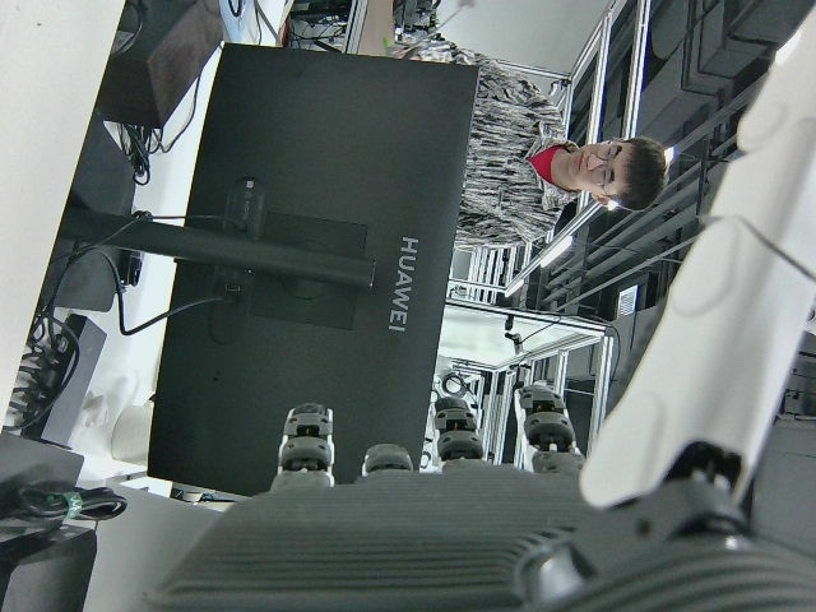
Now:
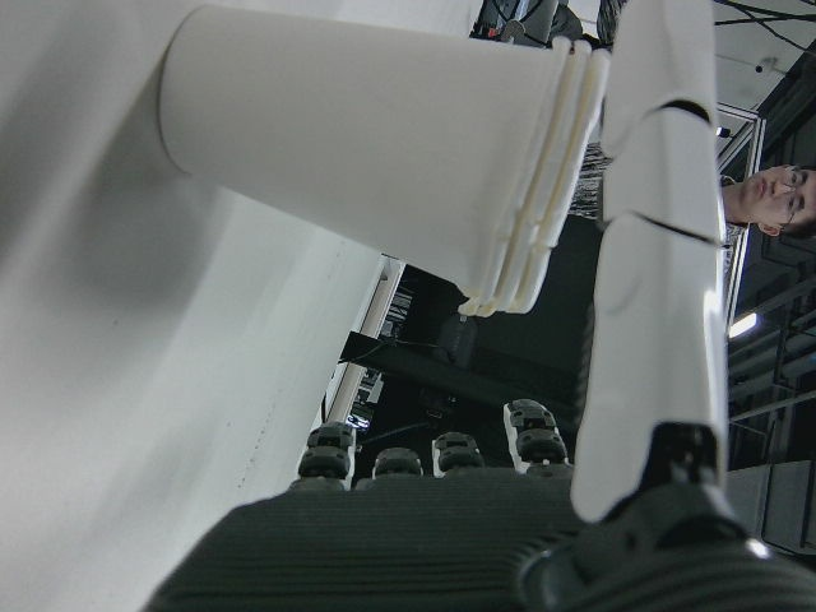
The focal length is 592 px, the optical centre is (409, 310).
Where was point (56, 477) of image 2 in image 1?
out of view
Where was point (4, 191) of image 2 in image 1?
out of view
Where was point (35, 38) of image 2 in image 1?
out of view
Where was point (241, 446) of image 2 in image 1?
out of view
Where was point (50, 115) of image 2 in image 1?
out of view
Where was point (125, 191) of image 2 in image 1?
out of view
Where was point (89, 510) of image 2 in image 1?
out of view
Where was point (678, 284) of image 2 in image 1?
moved
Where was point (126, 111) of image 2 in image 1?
out of view
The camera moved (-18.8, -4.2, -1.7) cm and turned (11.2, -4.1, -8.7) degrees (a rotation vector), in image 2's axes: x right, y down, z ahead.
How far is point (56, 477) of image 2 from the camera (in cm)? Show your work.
Same point in image 1: out of view, so can't triangulate
Depth by eye ≈ 17.6 cm
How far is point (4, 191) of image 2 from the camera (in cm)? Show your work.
Same point in image 1: out of view, so can't triangulate
Depth by eye ≈ 12.7 cm
